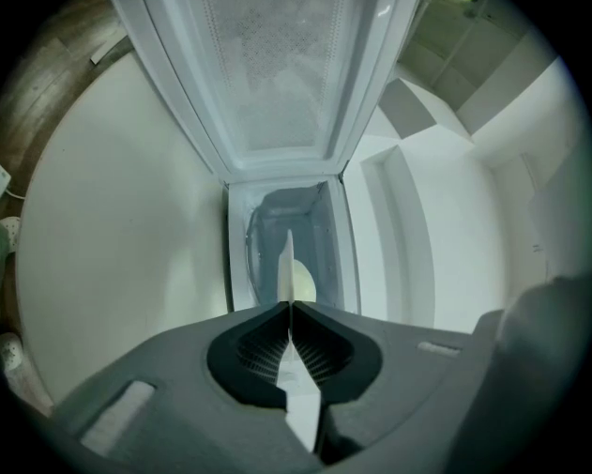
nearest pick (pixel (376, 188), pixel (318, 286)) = pixel (318, 286)
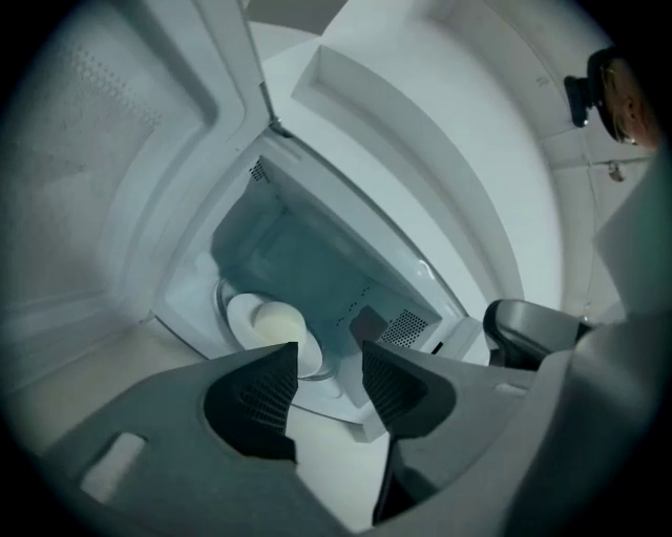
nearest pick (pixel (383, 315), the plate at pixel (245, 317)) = plate at pixel (245, 317)
